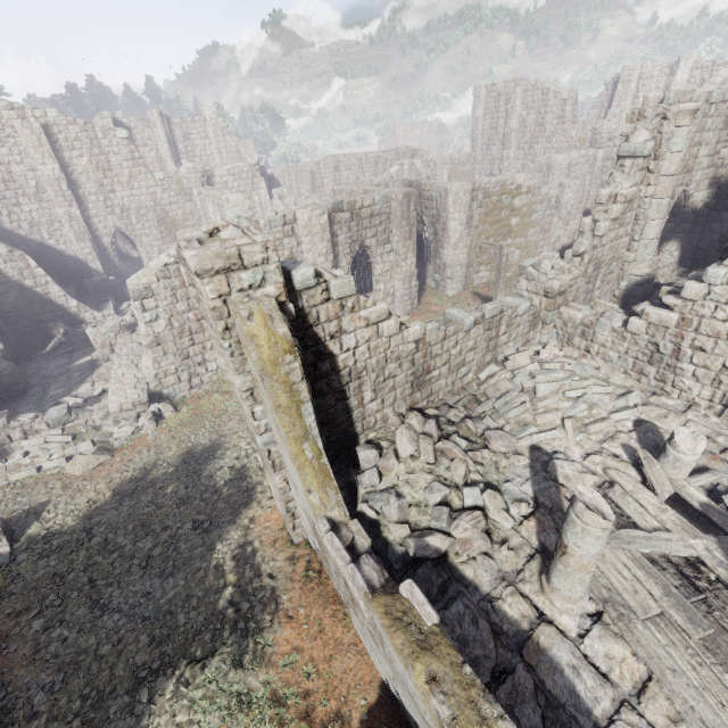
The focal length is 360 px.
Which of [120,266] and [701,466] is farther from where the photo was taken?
[120,266]

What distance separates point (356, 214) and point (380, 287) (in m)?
4.01

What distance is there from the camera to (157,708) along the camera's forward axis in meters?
6.69

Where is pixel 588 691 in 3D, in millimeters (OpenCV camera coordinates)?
(3100, 4513, 5023)

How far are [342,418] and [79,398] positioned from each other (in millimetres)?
12615

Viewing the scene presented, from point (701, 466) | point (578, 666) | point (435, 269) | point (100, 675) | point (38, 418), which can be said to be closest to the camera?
point (578, 666)

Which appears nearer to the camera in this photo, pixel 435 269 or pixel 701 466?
pixel 701 466

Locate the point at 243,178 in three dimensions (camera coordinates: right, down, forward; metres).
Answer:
(-10.42, -16.15, 31.61)

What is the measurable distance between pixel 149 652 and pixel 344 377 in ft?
22.6

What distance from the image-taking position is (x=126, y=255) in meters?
36.9

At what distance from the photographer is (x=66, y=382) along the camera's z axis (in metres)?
16.8

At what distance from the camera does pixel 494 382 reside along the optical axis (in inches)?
417

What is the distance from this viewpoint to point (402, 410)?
9930mm

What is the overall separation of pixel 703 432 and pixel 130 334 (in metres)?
21.1

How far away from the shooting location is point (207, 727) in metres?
6.36

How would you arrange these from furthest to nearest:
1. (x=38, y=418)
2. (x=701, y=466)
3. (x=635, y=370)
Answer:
(x=38, y=418) > (x=635, y=370) > (x=701, y=466)

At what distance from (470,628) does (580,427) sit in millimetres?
5620

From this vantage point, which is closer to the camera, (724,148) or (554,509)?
(554,509)

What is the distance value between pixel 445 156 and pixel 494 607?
142 ft

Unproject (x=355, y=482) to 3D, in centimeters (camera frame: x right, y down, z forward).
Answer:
(-19, 265, 812)

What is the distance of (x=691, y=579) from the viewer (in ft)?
19.5

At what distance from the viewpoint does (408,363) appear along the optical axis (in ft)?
30.7

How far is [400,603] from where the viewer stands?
4988 mm
